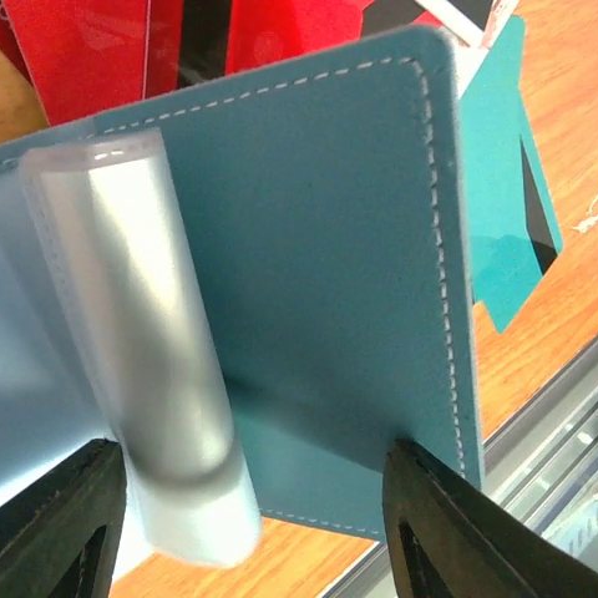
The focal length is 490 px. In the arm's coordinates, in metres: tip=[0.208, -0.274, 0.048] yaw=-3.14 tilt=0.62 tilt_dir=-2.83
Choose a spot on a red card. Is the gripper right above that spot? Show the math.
Red card: at (84, 46)
Spot straight below the gripper: (243, 458)
Offset right in the picture ≈ -0.016 m
Offset up in the picture ≈ 0.079 m
Picture right, in the arm's axes = (cos(yaw), sin(yaw)) = (cos(-3.14), sin(-3.14)) = (-1.000, -0.002)
Picture up, in the arm's axes = (-sin(yaw), cos(yaw)) = (0.002, -1.000)
Move = offset right * picture right + offset up * picture up = -0.016 * (-1.000, -0.002) + 0.079 * (0.002, -1.000) = (0.016, -0.079) m
New position = tip + move = (0.208, -0.274) + (0.016, -0.079) = (0.224, -0.353) m
Length of the move = sqrt(0.016^2 + (-0.079)^2) = 0.081 m
Lined up (within 0.02 m)? 0.081 >= 0.02, so no
